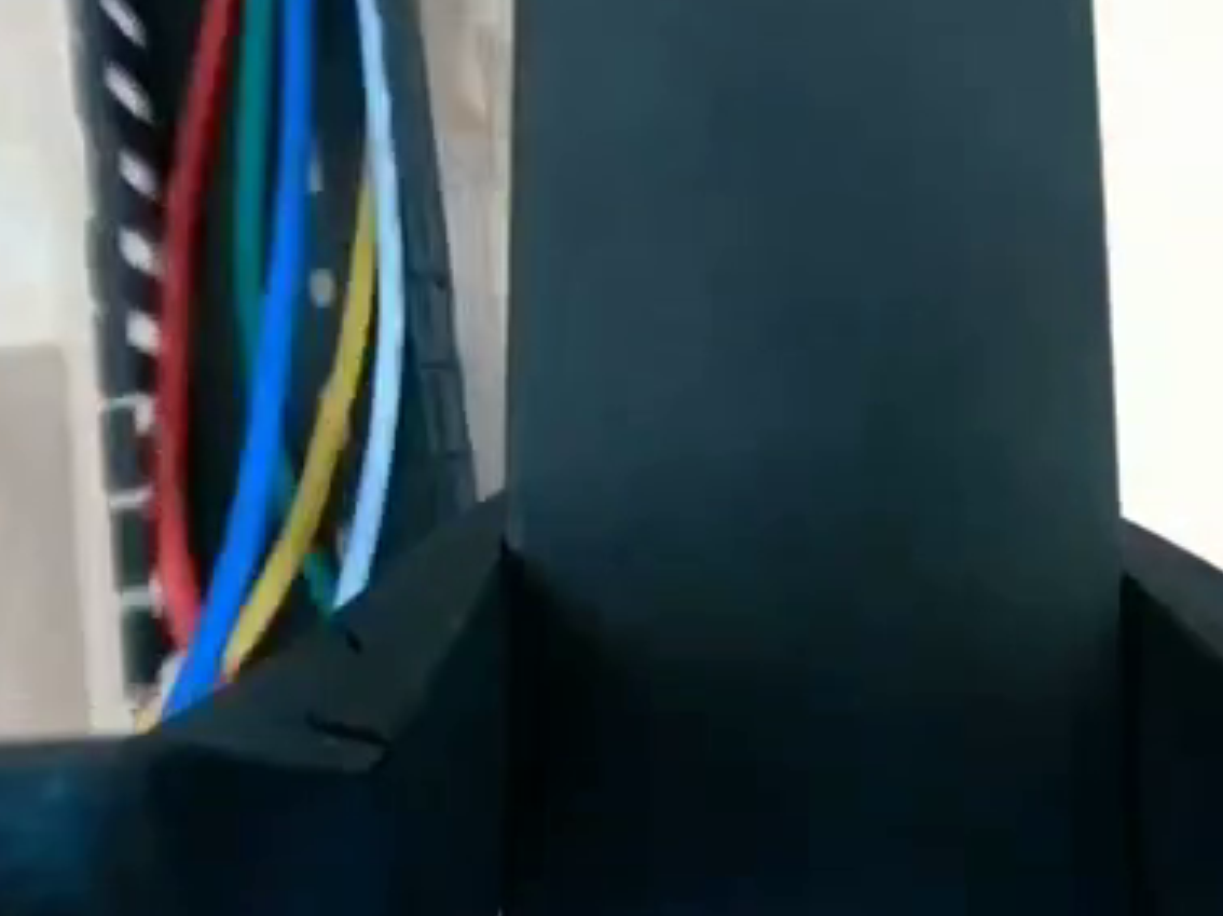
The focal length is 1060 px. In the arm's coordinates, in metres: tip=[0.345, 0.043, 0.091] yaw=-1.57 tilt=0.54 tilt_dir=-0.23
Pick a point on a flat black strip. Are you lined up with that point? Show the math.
Flat black strip: at (797, 263)
Going straight down, the gripper lands at: (799, 537)
Offset right in the image ≈ -0.007 m
Offset up in the image ≈ 0.020 m
Image right, in the arm's axes = (cos(yaw), sin(yaw)) = (cos(-1.57), sin(-1.57)) = (0.001, -1.000)
Image up, in the arm's axes = (-sin(yaw), cos(yaw)) = (1.000, 0.001)
Move = offset right × image right + offset up × image up = -0.007 × (0.001, -1.000) + 0.020 × (1.000, 0.001) = (0.020, 0.007) m
Goal = tip + move = (0.345, 0.043) + (0.020, 0.007) = (0.365, 0.050) m
Distance to move = √(0.020² + 0.007²) = 0.021 m
Lined up (within 0.02 m)? 0.021 ≥ 0.02, so no
